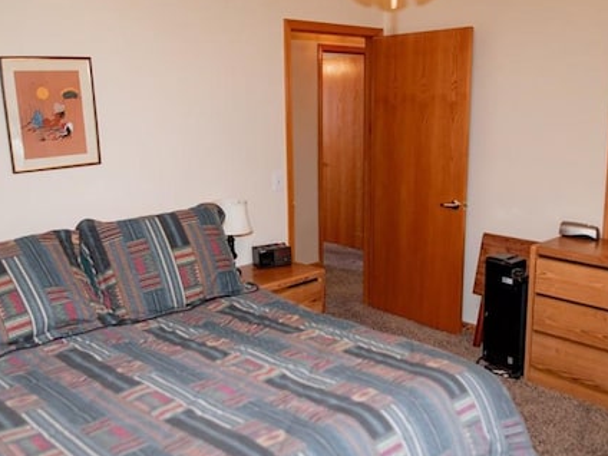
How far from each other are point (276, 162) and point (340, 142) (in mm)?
2695

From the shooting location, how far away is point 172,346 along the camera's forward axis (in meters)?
2.46

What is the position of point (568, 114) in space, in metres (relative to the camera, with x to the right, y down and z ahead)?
(1.56, -0.67, 3.61)

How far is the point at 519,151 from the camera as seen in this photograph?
3.89m

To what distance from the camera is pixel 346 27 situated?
4.24m

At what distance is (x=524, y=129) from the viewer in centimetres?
384

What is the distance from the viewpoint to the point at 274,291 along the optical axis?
344 centimetres

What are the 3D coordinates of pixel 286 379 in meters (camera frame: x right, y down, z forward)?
(-0.06, 0.52, 2.11)

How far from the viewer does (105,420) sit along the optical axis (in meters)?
1.88

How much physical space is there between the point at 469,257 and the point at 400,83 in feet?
4.25

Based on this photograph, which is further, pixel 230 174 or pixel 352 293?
pixel 352 293

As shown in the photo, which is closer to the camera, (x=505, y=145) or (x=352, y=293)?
(x=505, y=145)

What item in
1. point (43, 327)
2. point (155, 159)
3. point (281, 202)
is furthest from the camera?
point (281, 202)

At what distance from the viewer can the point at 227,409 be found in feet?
6.33

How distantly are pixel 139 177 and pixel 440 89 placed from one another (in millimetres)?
2015

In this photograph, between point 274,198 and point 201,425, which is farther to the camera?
point 274,198

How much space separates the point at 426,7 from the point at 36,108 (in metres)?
2.67

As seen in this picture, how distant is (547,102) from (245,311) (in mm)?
2253

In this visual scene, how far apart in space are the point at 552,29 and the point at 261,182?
6.48 feet

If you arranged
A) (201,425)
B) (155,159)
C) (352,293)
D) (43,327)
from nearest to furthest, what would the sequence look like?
1. (201,425)
2. (43,327)
3. (155,159)
4. (352,293)

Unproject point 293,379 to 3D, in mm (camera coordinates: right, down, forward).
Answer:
(-36, 515, 2111)

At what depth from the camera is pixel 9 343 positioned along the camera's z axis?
2421mm

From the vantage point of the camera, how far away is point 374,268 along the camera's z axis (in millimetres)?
4709
